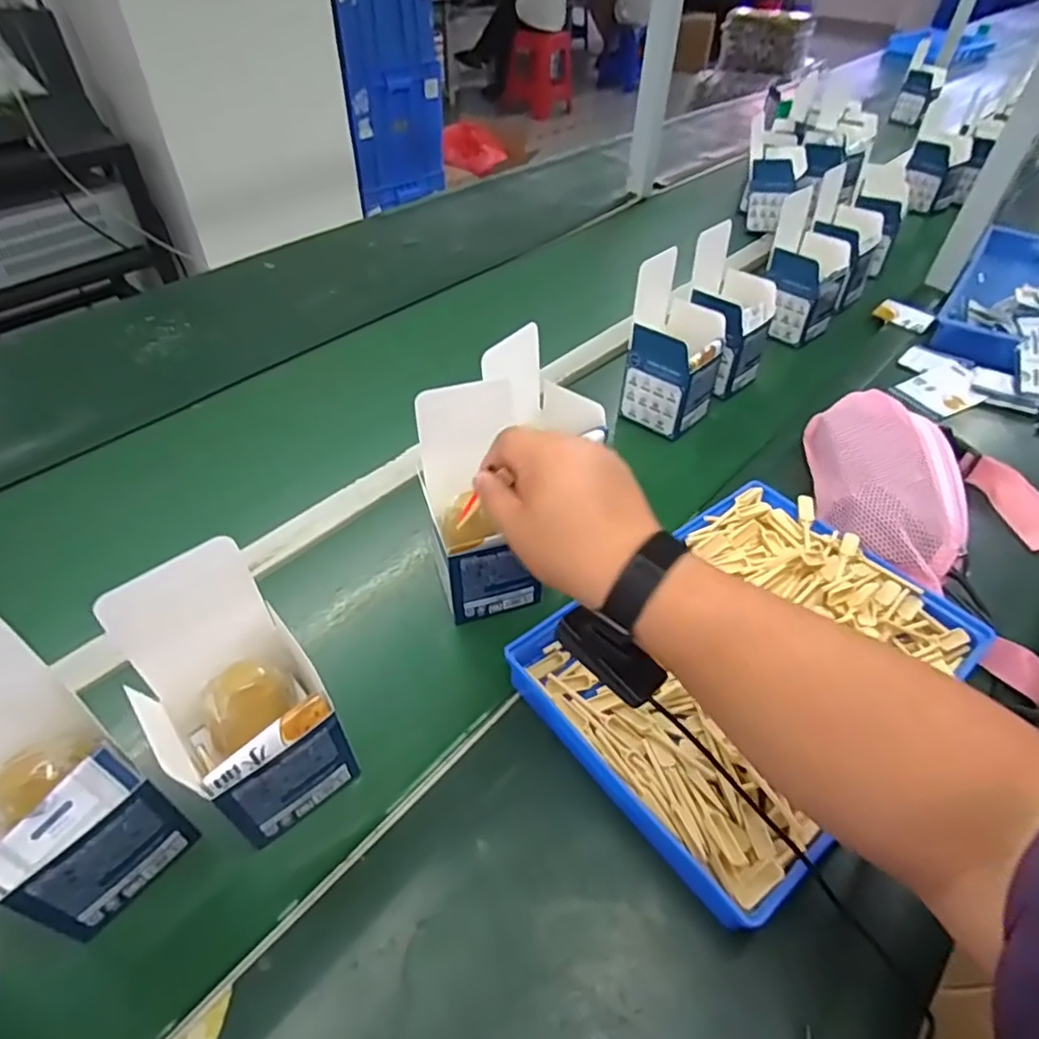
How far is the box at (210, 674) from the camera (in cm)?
39.7
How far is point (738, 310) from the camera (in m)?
0.734
